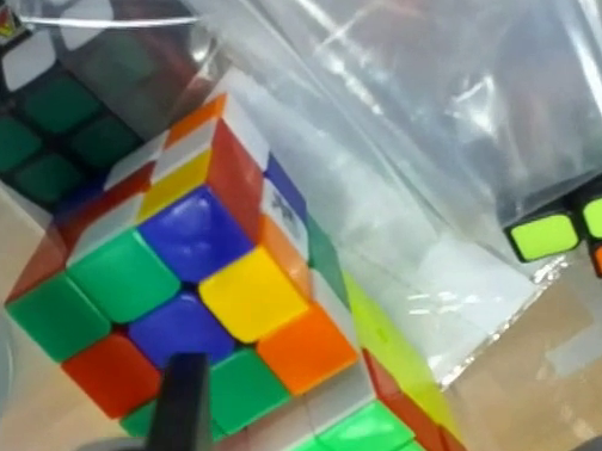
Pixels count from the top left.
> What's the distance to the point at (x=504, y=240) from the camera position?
239 millimeters
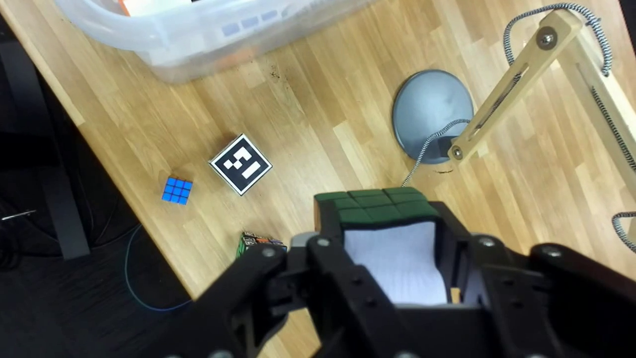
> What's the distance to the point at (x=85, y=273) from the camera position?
1110 millimeters
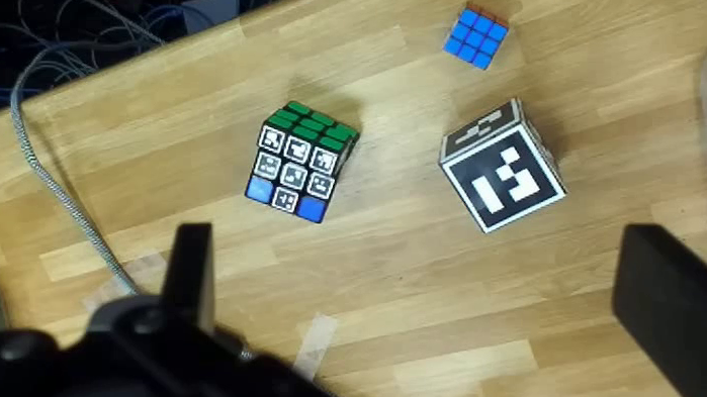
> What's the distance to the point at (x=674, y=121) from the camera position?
499 millimeters
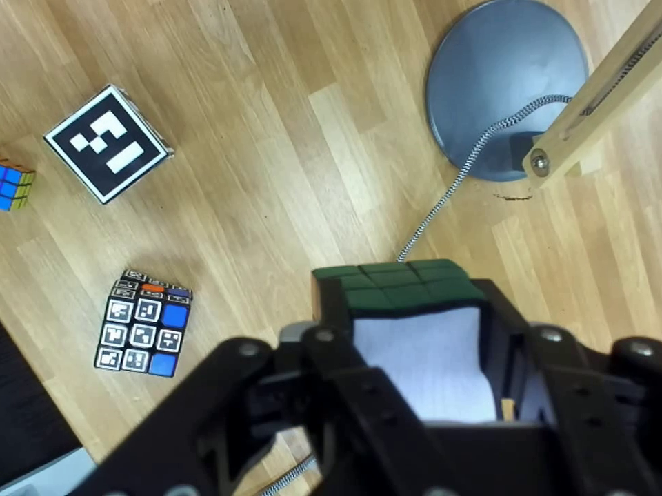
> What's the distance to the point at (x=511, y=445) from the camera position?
92 millimeters
